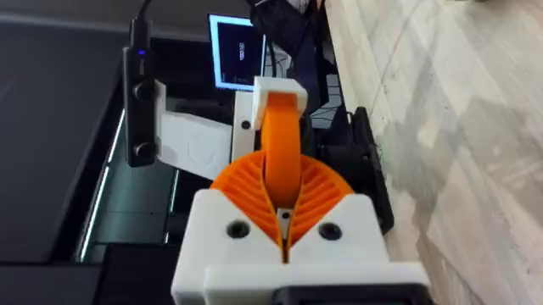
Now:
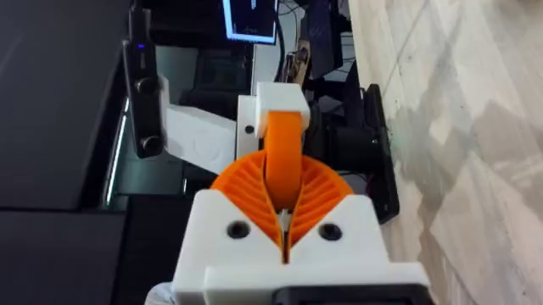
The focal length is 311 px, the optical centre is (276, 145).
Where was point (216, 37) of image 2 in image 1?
[205, 88]
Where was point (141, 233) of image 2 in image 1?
[117, 286]
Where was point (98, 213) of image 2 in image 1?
[72, 265]
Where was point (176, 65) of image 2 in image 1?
hidden
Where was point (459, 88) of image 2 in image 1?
[442, 91]
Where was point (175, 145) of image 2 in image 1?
[168, 151]
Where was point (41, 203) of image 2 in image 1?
[9, 256]
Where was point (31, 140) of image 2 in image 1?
[7, 187]
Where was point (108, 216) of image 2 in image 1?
[82, 268]
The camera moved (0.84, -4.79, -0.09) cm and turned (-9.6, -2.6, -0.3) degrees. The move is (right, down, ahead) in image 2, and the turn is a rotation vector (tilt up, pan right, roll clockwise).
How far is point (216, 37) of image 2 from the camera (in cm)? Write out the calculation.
Match in image 1: (205, 88)
Lens distortion: small
Without the rotation = (205, 88) rotated by (9.6, 2.6, 0.3) degrees = (217, 32)
Disparity in y = 32 - 37 = -5 px, too small to triangulate
Depth: about 300.8 cm
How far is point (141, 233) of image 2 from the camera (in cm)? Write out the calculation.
Match in image 1: (117, 286)
Lens distortion: small
Without the rotation = (117, 286) rotated by (9.6, 2.6, 0.3) degrees = (142, 224)
Disparity in y = 224 - 233 = -9 px, too small to triangulate
Depth: about 174.1 cm
